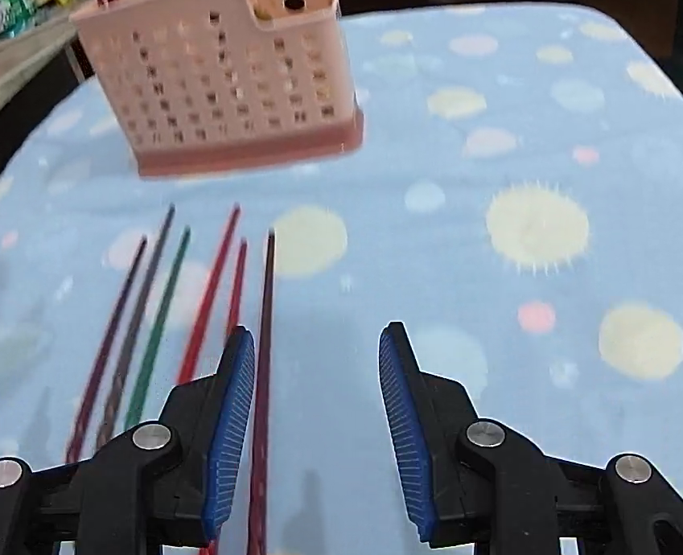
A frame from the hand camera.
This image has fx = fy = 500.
**Question:** In this picture, how far from the camera is point 526,164?
A) 12.1 in
B) 20.1 in
**Answer:** A)

**Question:** Could you estimate how far point 210,86 is from the camera?
A) 12.2 in
B) 17.2 in
**Answer:** A)

**Question:** Which is farther out, point 102,240 or point 462,263?
A) point 102,240
B) point 462,263
**Answer:** A)

**Question:** Give me the depth of point 380,189.
A) 39.6 in
B) 22.2 in
C) 6.9 in
D) 12.4 in
**Answer:** D)

**Question:** Can you tell me which is farther away, point 360,551 or point 239,170?
A) point 360,551
B) point 239,170
**Answer:** B)

